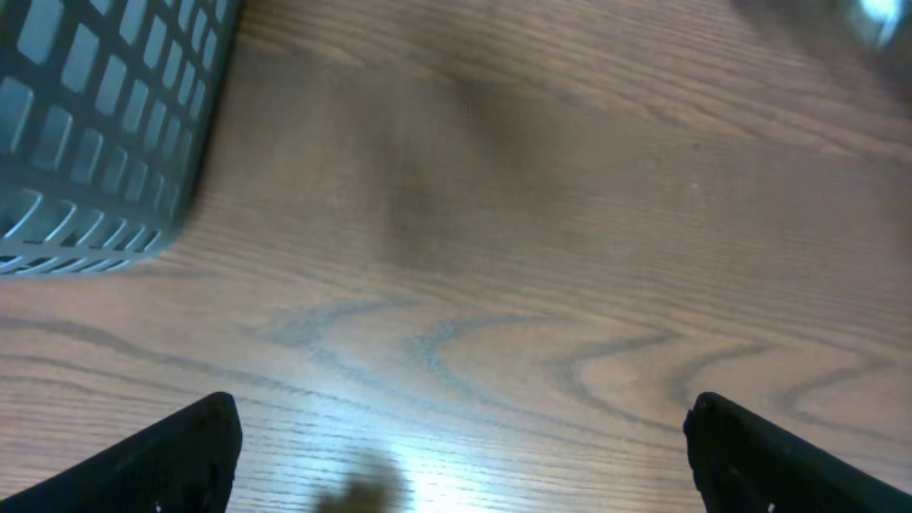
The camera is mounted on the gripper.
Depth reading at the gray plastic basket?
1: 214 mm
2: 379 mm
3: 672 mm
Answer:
1
